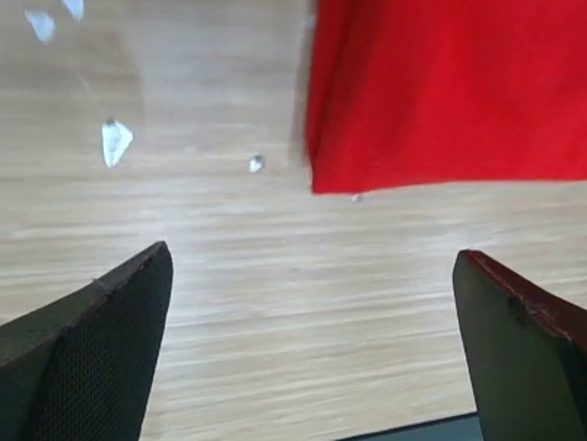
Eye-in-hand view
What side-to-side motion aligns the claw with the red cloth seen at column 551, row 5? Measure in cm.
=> Right 7.1cm.
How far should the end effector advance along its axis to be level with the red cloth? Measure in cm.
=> ~7.0cm.
